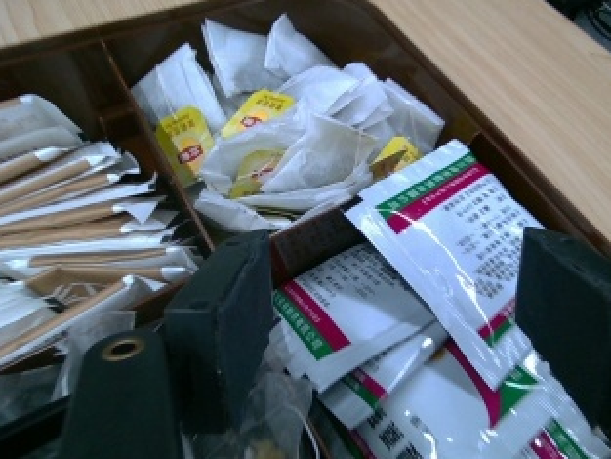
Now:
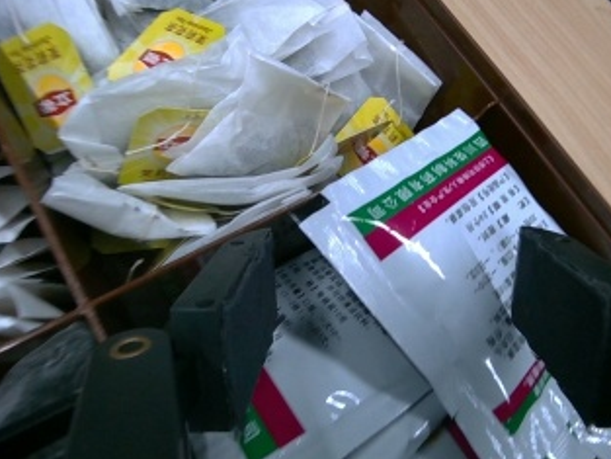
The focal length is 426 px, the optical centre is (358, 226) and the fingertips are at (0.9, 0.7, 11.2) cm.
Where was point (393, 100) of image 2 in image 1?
[409, 137]
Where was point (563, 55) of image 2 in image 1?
[560, 95]
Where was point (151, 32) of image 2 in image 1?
[247, 105]
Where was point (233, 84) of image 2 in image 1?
[300, 133]
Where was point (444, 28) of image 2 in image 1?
[442, 85]
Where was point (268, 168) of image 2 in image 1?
[324, 184]
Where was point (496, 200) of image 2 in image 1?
[479, 196]
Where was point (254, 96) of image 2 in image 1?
[313, 140]
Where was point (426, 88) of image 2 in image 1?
[433, 127]
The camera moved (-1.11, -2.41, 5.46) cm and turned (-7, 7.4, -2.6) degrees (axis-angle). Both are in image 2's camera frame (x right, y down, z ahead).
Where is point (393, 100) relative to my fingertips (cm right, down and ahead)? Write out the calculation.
In image 1: (409, 137)
Lens distortion: small
Corrected for the turn = (409, 137) rotated by (7, -7.4, 2.6) degrees = (360, 83)
Parallax in x = 360 - 393 = -33 px
Pixels from centre = 360 - 358 = 2 px
Depth = (focal length * move right - pixels from centre * move ahead) / parallax = (426 * (-1.11) - 2 * 5.46) / (-33) = (-472.86 - 10.92) / (-33) = -483.78 / (-33) = 14.7 cm
Right of the camera = (x - centre x) * depth / focal length = (393 - 358) * 14.7 / 426 = 1.2 cm
Down from the camera = (y - centre y) * depth / focal length = (100 - 226) * 14.7 / 426 = -4.3 cm
Offset = (right, down, depth) - fingertips = (1.2, -4.3, 14.7) - (0.9, 0.7, 11.2) = (0.3, -5.0, 3.5) cm
Is that point where the fingertips would close? no
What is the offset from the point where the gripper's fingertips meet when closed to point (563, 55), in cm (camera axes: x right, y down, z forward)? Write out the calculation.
In image 1: (560, 95)
Lens distortion: small
Corrected for the turn = (560, 95) rotated by (7, -7.4, 2.6) degrees = (510, 52)
Parallax in x = 510 - 563 = -53 px
Pixels from centre = 510 - 358 = 152 px
Depth = (focal length * move right - pixels from centre * move ahead) / parallax = (426 * (-1.11) - 152 * 5.46) / (-53) = (-472.86 - 829.92) / (-53) = -1302.78 / (-53) = 24.6 cm
Right of the camera = (x - centre x) * depth / focal length = (563 - 358) * 24.6 / 426 = 11.8 cm
Down from the camera = (y - centre y) * depth / focal length = (55 - 226) * 24.6 / 426 = -9.9 cm
Offset = (right, down, depth) - fingertips = (11.8, -9.9, 24.6) - (0.9, 0.7, 11.2) = (10.9, -10.6, 13.4) cm
Is that point where the fingertips would close? no
